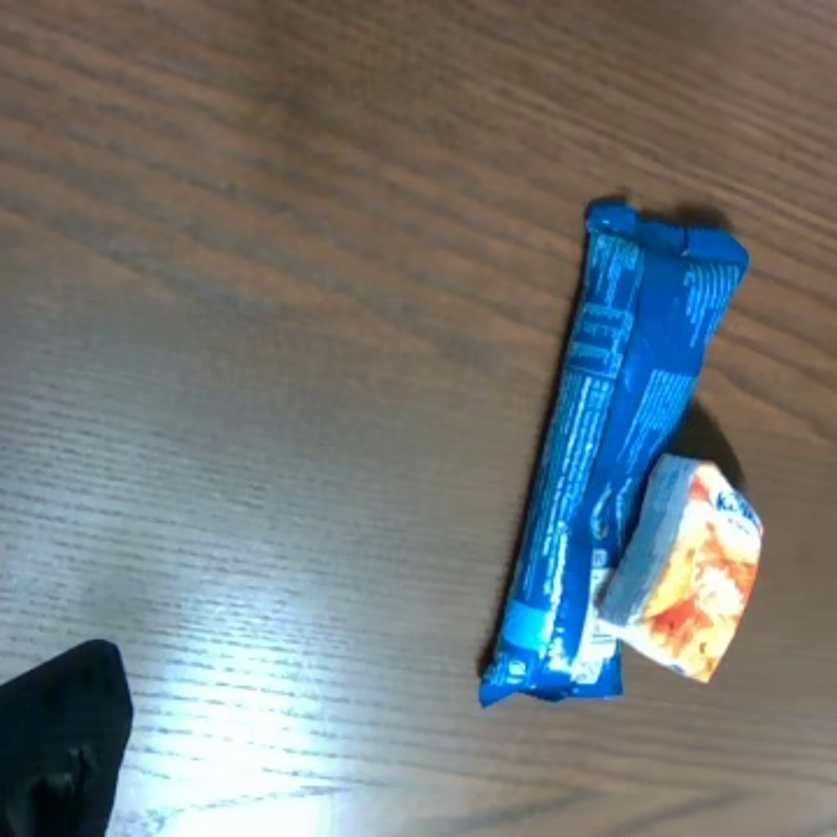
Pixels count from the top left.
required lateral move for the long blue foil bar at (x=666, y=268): right
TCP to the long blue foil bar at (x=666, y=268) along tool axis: 197mm
